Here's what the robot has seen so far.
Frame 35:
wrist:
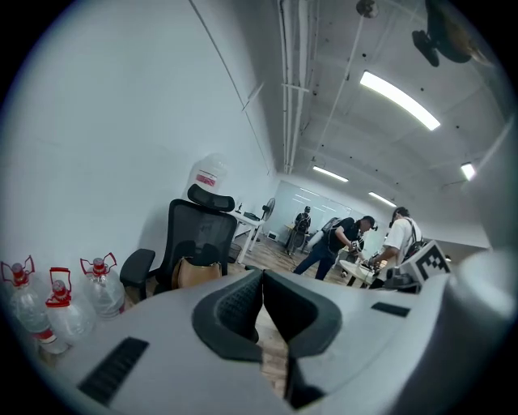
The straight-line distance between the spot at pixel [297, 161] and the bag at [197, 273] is 4.85 m.
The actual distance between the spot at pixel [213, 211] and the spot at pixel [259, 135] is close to 1.88 m.
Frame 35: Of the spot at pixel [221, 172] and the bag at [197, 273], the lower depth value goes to the bag at [197, 273].
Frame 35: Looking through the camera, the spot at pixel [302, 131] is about 3.19 m away.
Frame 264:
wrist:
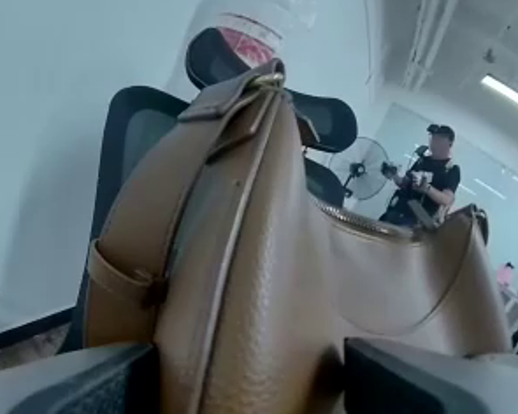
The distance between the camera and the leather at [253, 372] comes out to 0.06 m.
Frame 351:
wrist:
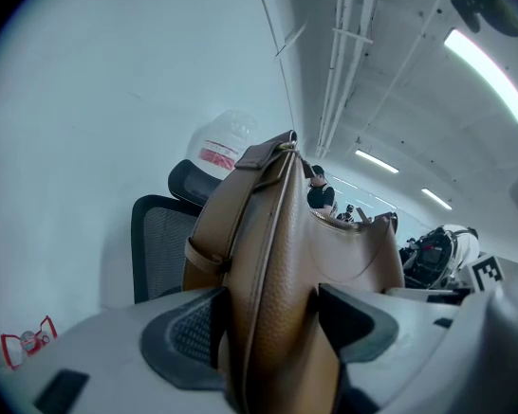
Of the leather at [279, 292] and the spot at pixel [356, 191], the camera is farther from the spot at pixel [356, 191].
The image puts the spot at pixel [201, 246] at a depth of 0.11 m.
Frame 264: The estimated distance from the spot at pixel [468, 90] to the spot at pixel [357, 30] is 2.92 m.
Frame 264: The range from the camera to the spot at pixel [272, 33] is 0.64 m.
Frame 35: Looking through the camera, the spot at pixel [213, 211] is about 0.95 m away.
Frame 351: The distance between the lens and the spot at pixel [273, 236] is 0.09 m.
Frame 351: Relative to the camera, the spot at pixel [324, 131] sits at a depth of 2.73 m.
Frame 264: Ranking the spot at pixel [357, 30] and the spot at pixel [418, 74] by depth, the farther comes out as the spot at pixel [418, 74].
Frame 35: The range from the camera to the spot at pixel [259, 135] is 2.12 m.
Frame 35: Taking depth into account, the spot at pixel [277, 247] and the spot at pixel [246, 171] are 2.75 m apart.
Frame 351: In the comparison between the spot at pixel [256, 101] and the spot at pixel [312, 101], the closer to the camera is the spot at pixel [256, 101].
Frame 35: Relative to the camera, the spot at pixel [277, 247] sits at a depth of 3.96 m.
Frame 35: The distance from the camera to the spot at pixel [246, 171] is 2.28 m.
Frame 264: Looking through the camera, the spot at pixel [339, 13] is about 1.44 m away.
